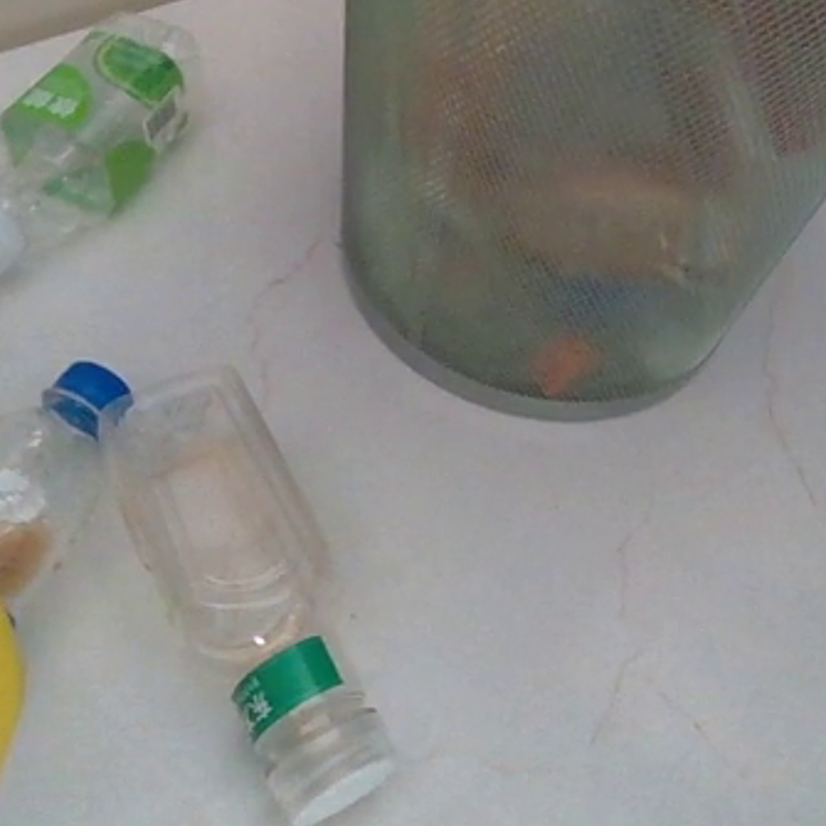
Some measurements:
| depth to the blue lemon Pepsi bottle seen at (8, 489) | 342 millimetres. |
| the white-labelled bottle seen at (223, 531) width estimate | 56 millimetres. |
| true distance the white-labelled bottle seen at (223, 531) to the blue lemon Pepsi bottle seen at (8, 489) | 85 millimetres. |
| the white-labelled bottle seen at (223, 531) overall length | 173 millimetres. |
